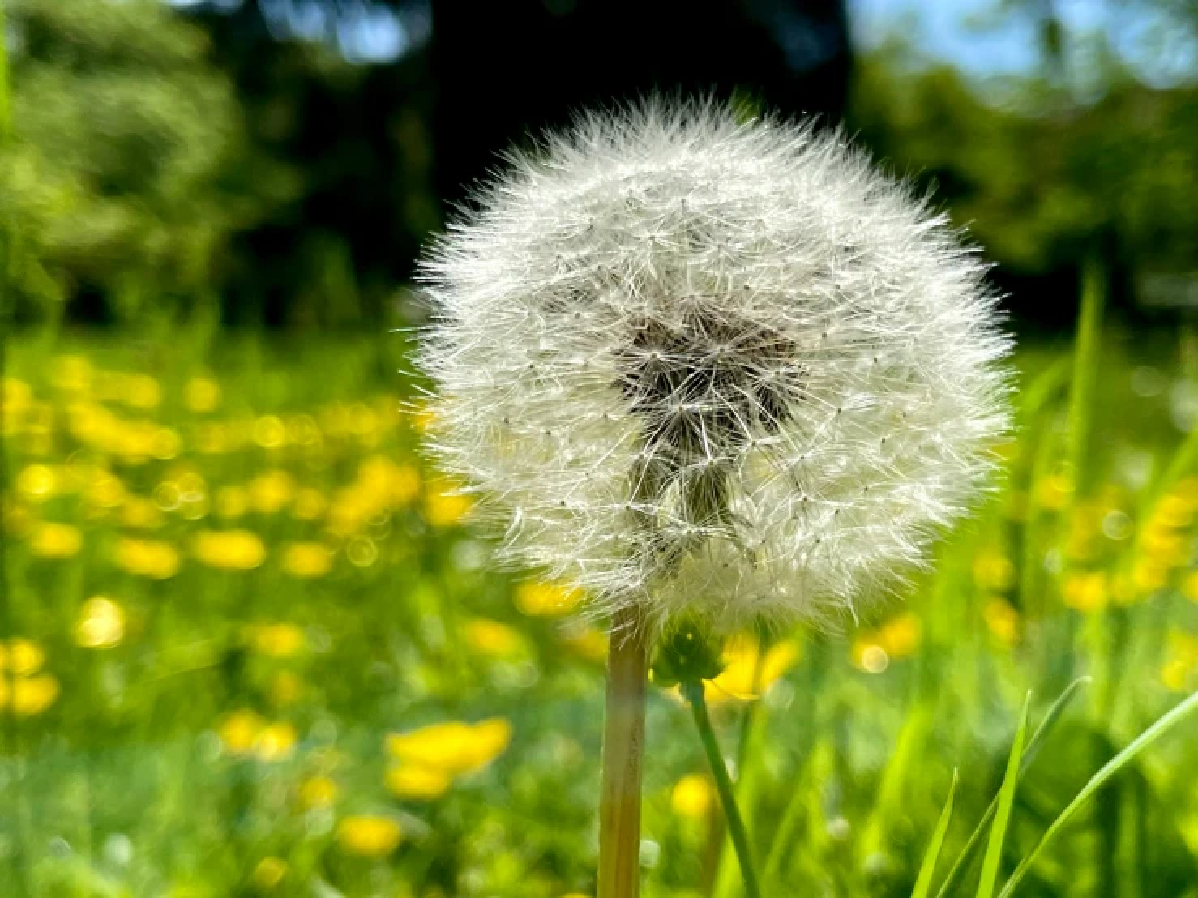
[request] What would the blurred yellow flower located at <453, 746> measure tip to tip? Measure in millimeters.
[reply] around 24 mm
